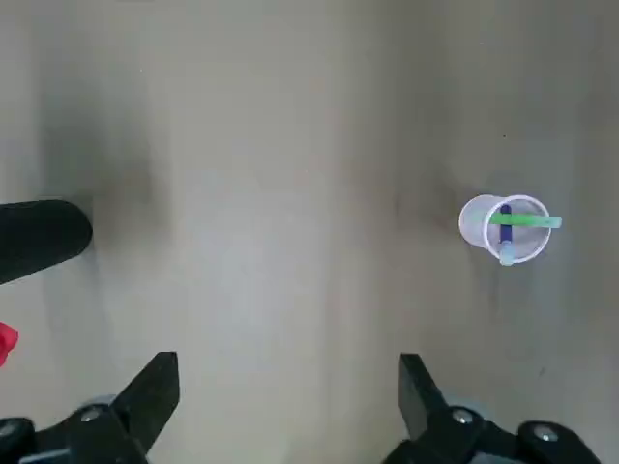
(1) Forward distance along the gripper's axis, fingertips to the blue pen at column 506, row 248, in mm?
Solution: 355 mm.
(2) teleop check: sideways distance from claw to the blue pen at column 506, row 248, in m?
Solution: Right by 0.266 m.
